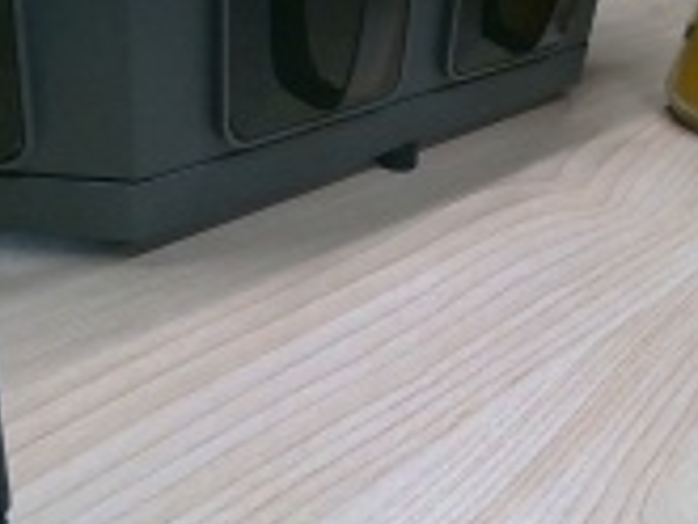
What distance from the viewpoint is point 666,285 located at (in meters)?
0.30

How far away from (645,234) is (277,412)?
17.4cm

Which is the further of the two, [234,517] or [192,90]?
[192,90]

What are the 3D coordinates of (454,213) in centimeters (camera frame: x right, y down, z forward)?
(3.9, -1.8, 33.7)

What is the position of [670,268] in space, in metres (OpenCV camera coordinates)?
(0.110, 0.002, 0.315)

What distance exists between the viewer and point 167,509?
198 millimetres

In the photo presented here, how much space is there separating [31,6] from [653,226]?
22.9 centimetres

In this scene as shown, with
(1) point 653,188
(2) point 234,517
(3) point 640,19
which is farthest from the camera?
(3) point 640,19

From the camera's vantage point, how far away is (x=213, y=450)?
0.706ft

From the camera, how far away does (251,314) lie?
26.6cm

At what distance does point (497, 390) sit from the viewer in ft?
0.80

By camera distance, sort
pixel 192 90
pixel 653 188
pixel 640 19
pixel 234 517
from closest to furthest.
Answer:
1. pixel 234 517
2. pixel 192 90
3. pixel 653 188
4. pixel 640 19

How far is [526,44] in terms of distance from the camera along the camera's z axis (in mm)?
393

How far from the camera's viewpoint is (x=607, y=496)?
0.698ft

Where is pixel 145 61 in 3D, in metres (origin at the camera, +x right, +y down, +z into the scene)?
(-0.060, -0.059, 0.273)

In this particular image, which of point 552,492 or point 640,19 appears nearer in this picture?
point 552,492

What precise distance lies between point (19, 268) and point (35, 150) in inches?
1.47

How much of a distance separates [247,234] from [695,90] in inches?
9.32

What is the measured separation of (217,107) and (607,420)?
15.7 cm

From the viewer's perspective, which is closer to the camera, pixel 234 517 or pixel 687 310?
pixel 234 517

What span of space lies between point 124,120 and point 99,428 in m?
0.10

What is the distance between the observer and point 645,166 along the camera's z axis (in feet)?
1.30

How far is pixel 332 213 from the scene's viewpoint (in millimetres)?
328
